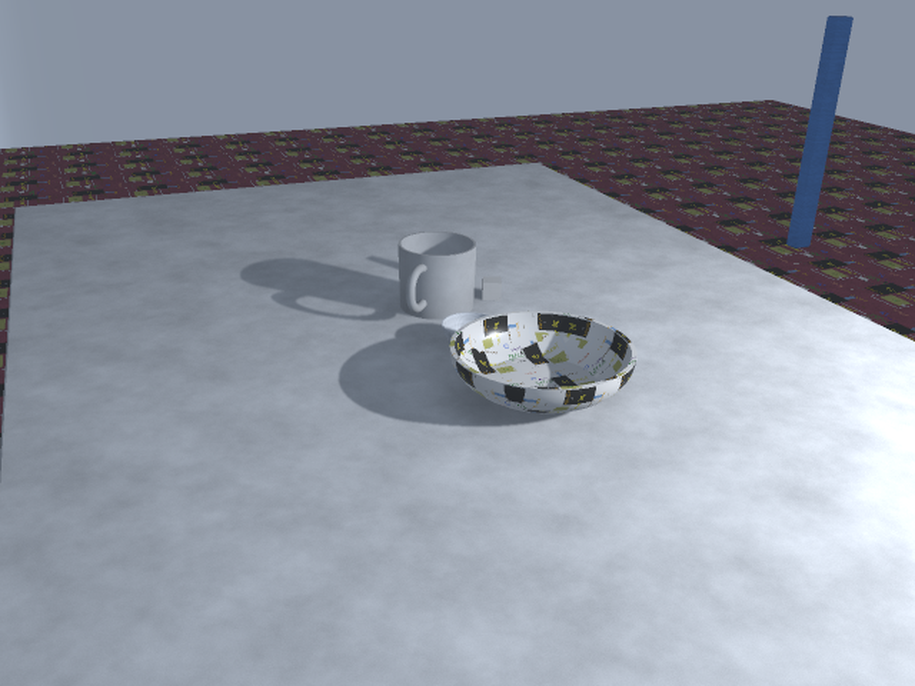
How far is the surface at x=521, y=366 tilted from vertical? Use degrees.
90 deg

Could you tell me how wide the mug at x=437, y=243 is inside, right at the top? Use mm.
85 mm

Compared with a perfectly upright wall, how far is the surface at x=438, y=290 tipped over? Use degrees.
2 deg

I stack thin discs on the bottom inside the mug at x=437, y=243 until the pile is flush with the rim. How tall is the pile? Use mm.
75 mm

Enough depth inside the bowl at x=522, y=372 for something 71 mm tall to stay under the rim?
No

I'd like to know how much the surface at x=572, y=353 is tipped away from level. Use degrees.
36 deg

